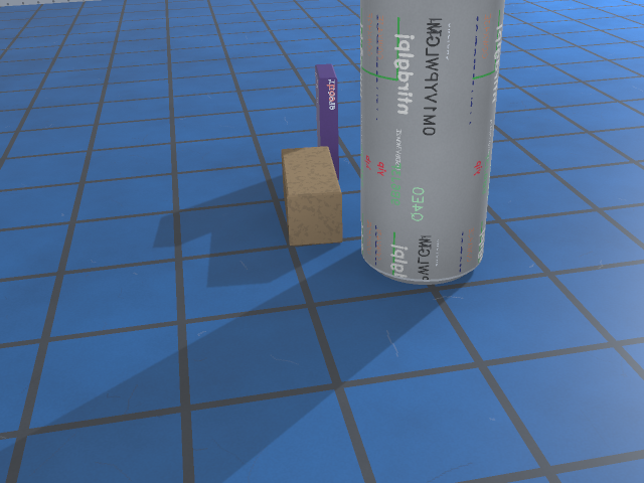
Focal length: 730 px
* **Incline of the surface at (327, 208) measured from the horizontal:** 90°
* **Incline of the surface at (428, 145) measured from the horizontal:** 90°
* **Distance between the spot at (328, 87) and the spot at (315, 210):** 8.2 cm
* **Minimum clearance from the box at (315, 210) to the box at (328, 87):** 1.4 cm
